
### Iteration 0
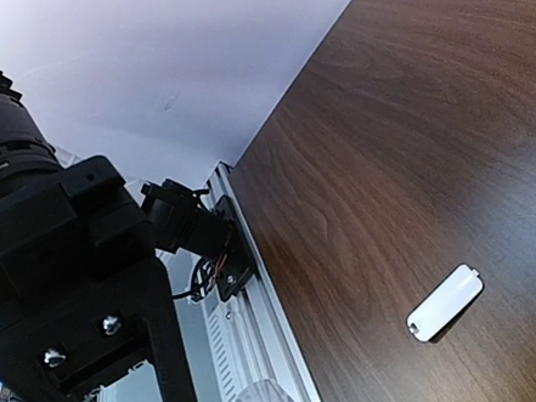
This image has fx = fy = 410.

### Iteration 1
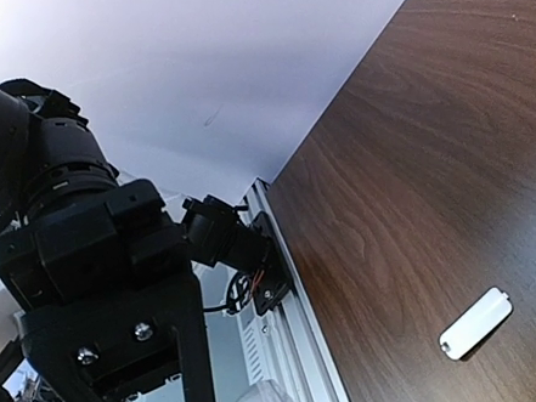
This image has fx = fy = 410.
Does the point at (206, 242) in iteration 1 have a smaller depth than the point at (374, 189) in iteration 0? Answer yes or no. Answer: No
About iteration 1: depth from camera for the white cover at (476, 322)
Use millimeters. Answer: About 273 millimetres
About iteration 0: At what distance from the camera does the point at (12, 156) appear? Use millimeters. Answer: About 143 millimetres
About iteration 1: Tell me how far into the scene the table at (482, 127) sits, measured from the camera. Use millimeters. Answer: About 363 millimetres
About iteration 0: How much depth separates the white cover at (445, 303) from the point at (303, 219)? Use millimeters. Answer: About 201 millimetres
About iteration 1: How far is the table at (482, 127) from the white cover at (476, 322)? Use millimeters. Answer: About 192 millimetres
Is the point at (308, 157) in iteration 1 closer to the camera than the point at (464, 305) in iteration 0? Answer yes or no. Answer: No
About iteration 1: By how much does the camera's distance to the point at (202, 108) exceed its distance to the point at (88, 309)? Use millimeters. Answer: About 582 millimetres
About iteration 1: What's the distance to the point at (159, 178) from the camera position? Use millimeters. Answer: About 760 millimetres
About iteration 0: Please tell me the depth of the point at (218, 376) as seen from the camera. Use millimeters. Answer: About 460 millimetres
